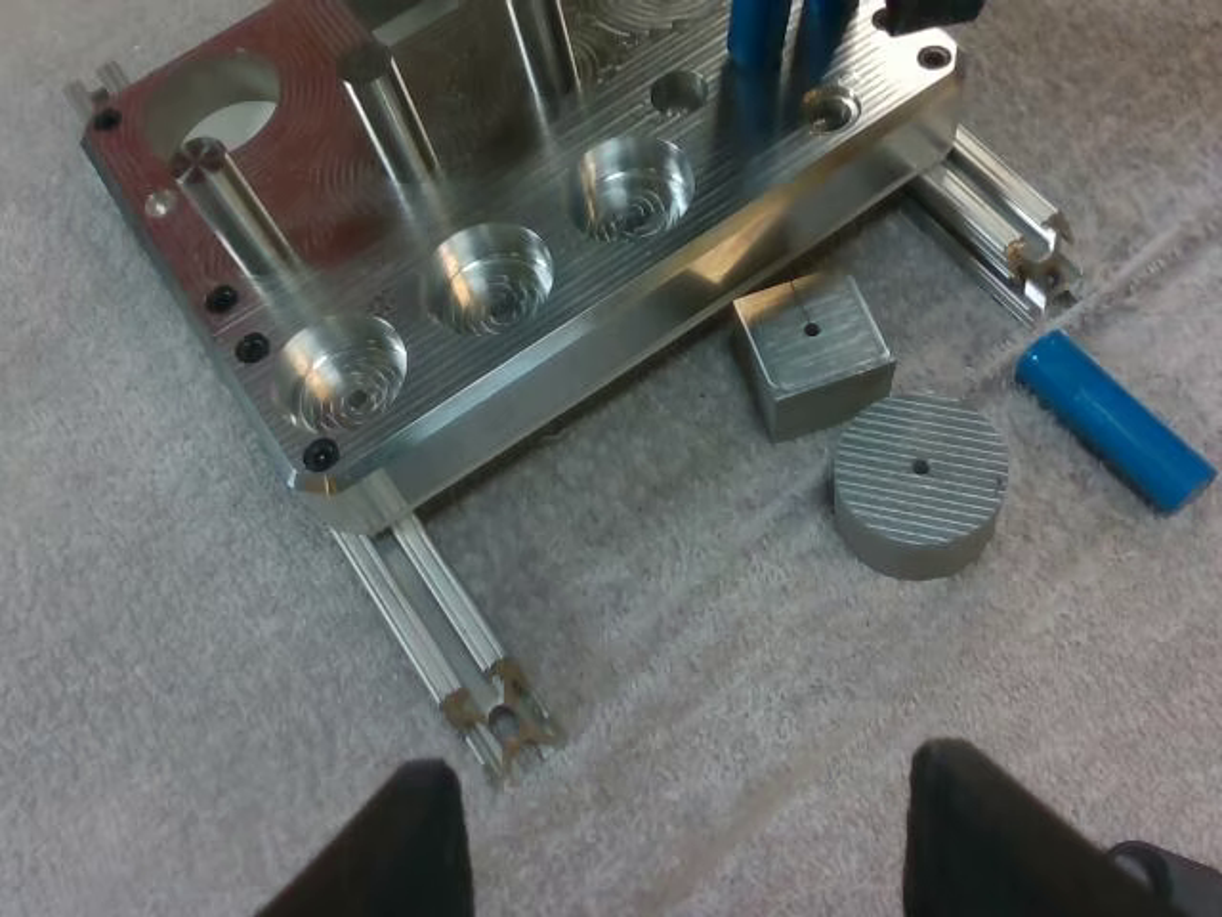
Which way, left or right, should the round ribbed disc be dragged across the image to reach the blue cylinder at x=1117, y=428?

right

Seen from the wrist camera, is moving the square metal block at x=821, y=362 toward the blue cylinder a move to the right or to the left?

right

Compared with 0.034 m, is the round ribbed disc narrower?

no

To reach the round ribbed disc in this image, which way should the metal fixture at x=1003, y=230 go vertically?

down

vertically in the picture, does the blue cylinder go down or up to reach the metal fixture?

up

